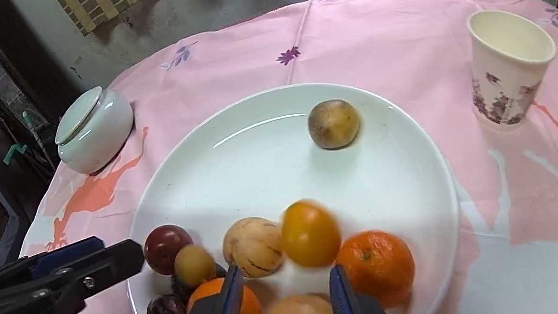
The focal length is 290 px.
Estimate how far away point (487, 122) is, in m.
0.194
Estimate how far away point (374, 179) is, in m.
0.210
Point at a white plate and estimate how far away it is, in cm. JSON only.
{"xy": [179, 166], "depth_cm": 26.5}
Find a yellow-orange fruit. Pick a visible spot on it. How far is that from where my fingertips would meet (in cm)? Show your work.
Where the fingertips would meet: pixel (290, 280), depth ≈ 12.9 cm
Yellow-orange fruit: pixel (310, 239), depth ≈ 16.9 cm
Forward = object depth - fingertip depth = 16.9 - 12.9 = 4.0 cm
Right of the fingertips ≈ 1.2 cm
Down from the fingertips ≈ -1.4 cm
Distance = √(forward² + right² + down²) = √(4.0² + 1.2² + (-1.4)²) = 4.4 cm
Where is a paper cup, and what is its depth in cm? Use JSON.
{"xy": [507, 66], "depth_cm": 13.5}
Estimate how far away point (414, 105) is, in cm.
23.1
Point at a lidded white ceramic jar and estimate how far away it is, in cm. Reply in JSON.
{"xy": [94, 133], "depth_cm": 32.6}
